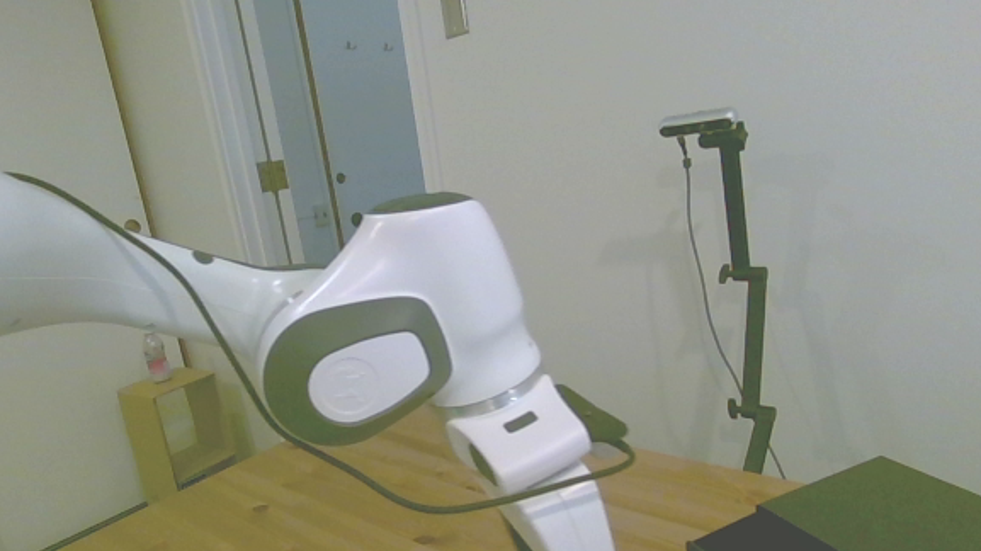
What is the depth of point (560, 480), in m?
0.408
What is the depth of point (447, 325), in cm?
40.9
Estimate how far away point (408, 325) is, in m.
0.384
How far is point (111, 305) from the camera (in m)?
0.427
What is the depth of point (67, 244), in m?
0.374
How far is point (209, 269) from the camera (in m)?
0.459
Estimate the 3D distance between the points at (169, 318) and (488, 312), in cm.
21.9
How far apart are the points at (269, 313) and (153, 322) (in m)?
0.077
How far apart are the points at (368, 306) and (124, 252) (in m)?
0.169
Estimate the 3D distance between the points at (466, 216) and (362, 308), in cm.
8.5
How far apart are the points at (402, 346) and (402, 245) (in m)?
0.061
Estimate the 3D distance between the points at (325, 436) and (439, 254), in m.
0.127
